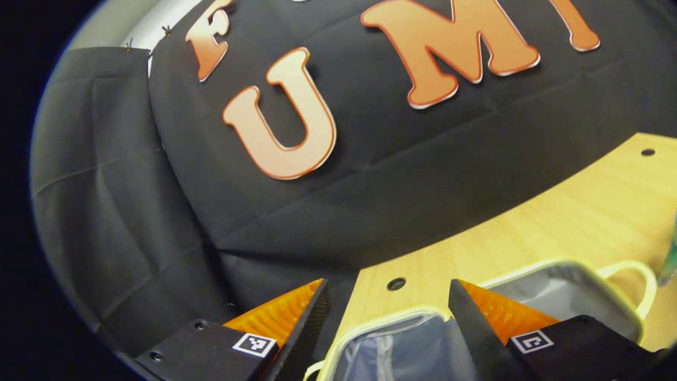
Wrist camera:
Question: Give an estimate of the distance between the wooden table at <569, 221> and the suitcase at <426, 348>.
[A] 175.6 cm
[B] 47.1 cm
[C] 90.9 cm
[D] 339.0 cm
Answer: B

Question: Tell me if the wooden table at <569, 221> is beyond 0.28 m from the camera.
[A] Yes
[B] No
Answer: A

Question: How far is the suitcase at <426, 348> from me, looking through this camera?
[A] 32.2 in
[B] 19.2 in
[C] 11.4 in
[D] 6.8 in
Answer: C

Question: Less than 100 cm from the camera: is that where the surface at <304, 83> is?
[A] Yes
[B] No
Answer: A

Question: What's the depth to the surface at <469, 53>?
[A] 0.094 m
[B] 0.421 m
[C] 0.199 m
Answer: B

